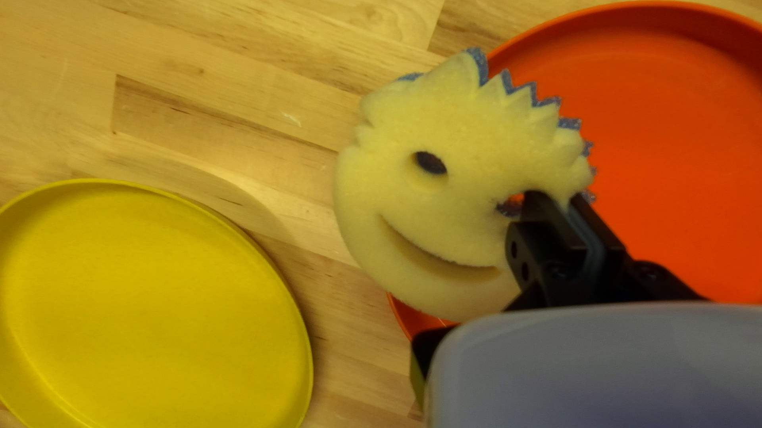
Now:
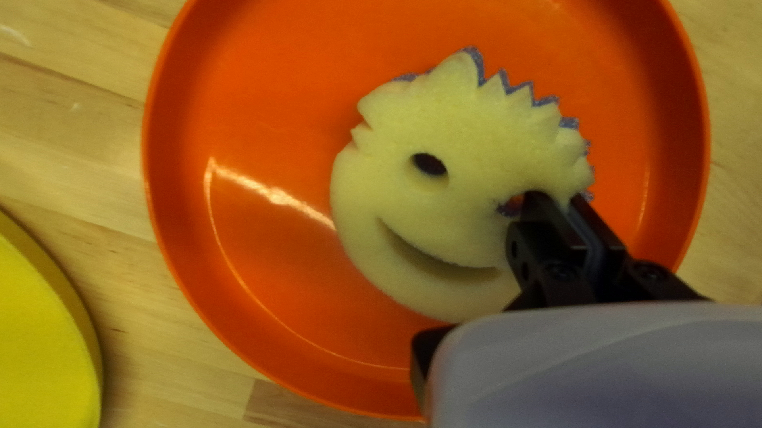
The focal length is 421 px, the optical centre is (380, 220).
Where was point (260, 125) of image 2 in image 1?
hidden
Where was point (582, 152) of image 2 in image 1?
moved
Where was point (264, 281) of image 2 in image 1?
hidden
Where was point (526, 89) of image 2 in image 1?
moved
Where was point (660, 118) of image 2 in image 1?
out of view
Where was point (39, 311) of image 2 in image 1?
[268, 319]
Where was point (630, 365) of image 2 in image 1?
on the gripper
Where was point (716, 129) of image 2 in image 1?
out of view
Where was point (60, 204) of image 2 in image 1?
[297, 239]
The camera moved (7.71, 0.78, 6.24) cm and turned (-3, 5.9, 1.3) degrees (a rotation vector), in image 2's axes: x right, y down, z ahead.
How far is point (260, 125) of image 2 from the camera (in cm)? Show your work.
Same point in image 1: hidden, so can't triangulate
Estimated depth ≈ 19.6 cm
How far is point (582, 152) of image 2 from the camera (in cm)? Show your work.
Same point in image 1: it moved, so can't triangulate
Estimated depth ≈ 13.5 cm
